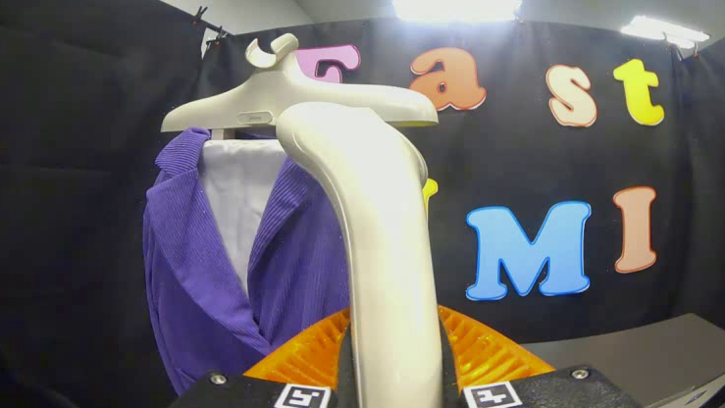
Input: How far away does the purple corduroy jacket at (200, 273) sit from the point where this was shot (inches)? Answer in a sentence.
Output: The z-distance from the camera to the purple corduroy jacket at (200, 273) is 12.4 inches.
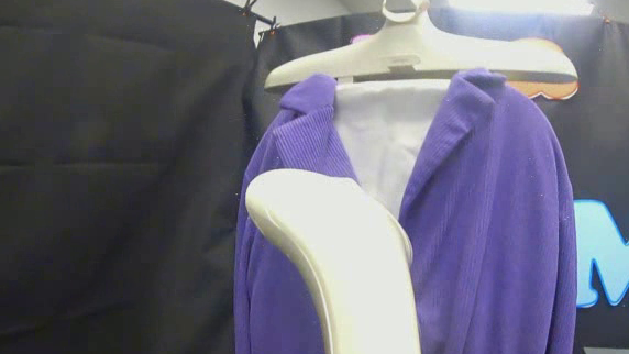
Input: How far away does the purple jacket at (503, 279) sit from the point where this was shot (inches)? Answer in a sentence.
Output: The z-distance from the camera to the purple jacket at (503, 279) is 11.2 inches.
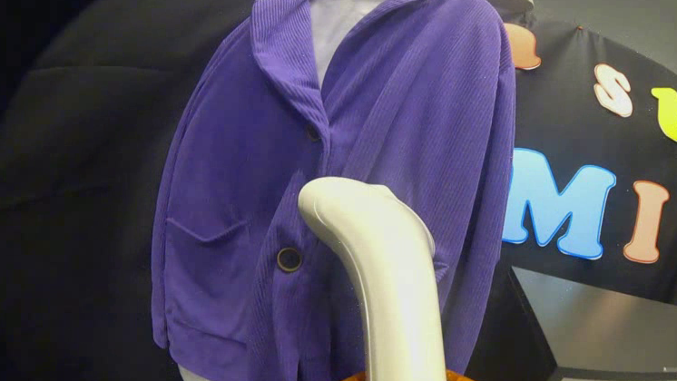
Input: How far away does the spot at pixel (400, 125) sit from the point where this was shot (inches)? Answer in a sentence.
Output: The z-distance from the camera to the spot at pixel (400, 125) is 9.9 inches.
